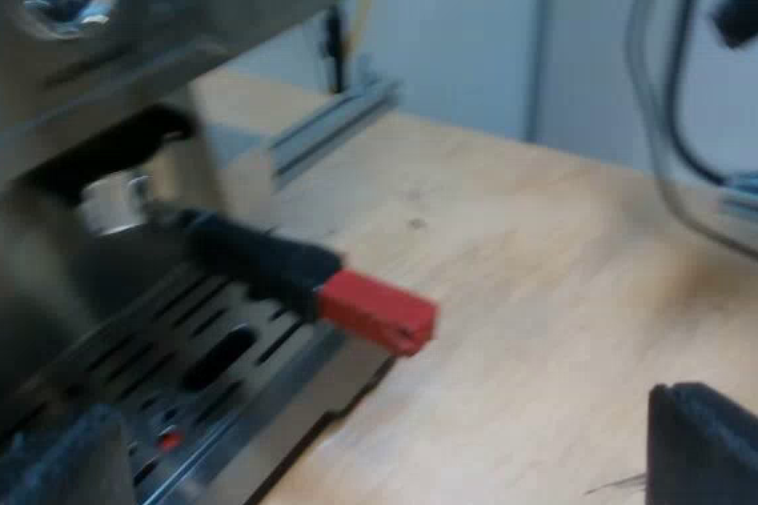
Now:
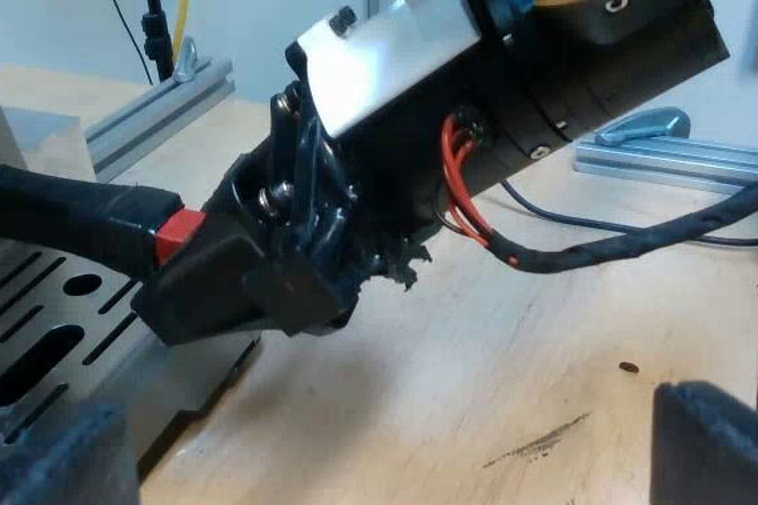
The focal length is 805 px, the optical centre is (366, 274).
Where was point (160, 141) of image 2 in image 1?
[330, 151]
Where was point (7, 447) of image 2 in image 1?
[191, 430]
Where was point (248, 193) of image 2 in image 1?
moved
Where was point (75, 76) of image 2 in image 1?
[261, 80]
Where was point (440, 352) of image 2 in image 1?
[558, 382]
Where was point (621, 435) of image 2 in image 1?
hidden
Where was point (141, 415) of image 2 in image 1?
[296, 412]
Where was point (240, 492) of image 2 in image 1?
[370, 485]
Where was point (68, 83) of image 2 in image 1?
[255, 86]
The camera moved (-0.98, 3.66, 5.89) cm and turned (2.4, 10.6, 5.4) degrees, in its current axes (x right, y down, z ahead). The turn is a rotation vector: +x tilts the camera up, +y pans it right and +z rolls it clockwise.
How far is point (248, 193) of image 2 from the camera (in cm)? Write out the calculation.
In image 1: it moved, so can't triangulate
Depth by eye ≈ 24.2 cm
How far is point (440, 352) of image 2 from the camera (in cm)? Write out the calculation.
In image 1: (558, 382)
Lens distortion: small
Corrected for the turn = (558, 382) rotated by (-2.4, -10.6, -5.4) degrees = (417, 402)
Parallax in y = 402 − 352 = 50 px
Pixels from centre = 402 − 274 = 128 px
Depth = (focal length × move down − pixels from centre × move ahead) / parallax = (805 × 3.66 − 128 × 5.89) / 50 = (2946.3 − 753.92) / 50 = 2192.38 / 50 = 43.8 cm
